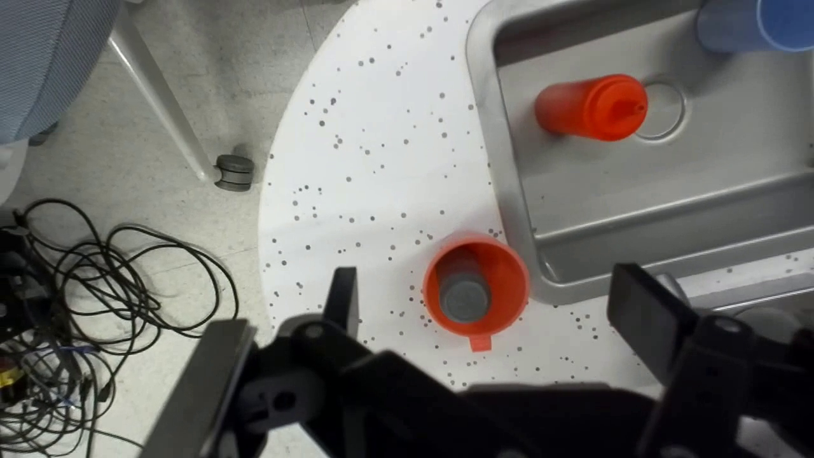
Q: Wedging a spacer between the red bottle @ (588, 108) and the grey block @ (465, 301), should it be placed just right or left of the red bottle @ (588, 108) in the image?
A: left B: right
A: A
Q: If you removed whichever of the red bottle @ (588, 108) or the grey block @ (465, 301) is further left in the image, which would remain?
A: the grey block B: the red bottle
A: B
